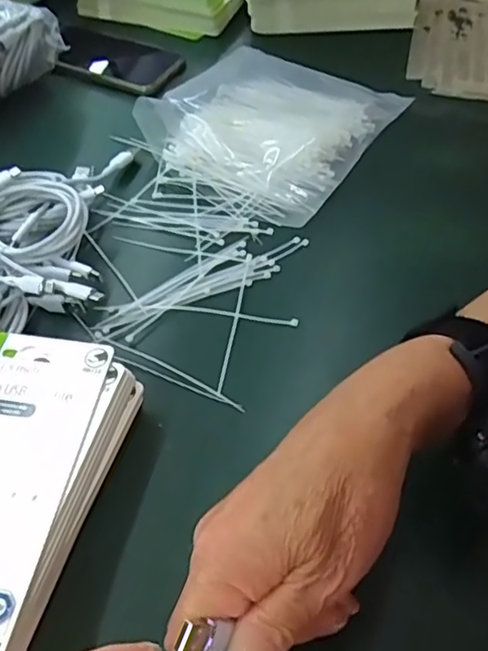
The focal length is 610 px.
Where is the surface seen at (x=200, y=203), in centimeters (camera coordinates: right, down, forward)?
(-3.5, -9.9, 49.3)

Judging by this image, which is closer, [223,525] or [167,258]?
[223,525]

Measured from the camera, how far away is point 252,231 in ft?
1.556

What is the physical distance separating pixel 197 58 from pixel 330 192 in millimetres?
275

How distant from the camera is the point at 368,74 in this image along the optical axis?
579mm

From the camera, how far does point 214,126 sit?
512 millimetres

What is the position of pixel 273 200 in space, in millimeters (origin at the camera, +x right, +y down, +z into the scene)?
(24, -100, 488)

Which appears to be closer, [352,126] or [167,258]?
[167,258]

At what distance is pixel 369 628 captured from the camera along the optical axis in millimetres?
330

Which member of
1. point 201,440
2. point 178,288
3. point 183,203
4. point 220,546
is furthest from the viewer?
point 183,203

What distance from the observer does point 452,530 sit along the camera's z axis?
1.120 feet

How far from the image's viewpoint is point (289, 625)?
247 millimetres

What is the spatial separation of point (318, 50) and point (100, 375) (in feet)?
1.418

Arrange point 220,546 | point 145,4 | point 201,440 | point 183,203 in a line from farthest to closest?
point 145,4 > point 183,203 > point 201,440 > point 220,546

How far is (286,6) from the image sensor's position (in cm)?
60.2

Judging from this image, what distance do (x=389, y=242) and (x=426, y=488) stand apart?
0.212 meters

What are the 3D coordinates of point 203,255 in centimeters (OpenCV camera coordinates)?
(-3.1, -5.3, 46.2)

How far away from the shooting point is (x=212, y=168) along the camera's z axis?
0.504 metres

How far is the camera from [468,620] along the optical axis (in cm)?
33.2

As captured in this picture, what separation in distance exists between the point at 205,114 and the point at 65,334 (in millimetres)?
227

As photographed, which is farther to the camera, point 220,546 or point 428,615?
point 428,615

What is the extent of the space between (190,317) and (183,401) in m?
0.065

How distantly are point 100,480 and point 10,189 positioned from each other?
224 millimetres
